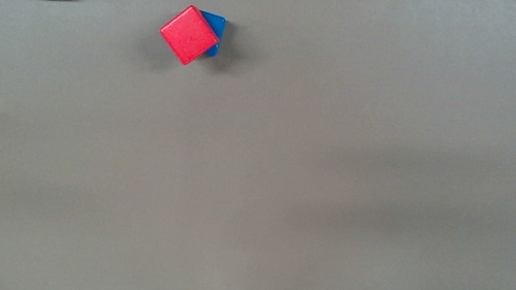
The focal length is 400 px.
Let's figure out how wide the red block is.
5 cm or so.
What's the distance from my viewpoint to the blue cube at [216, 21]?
About 50 cm.
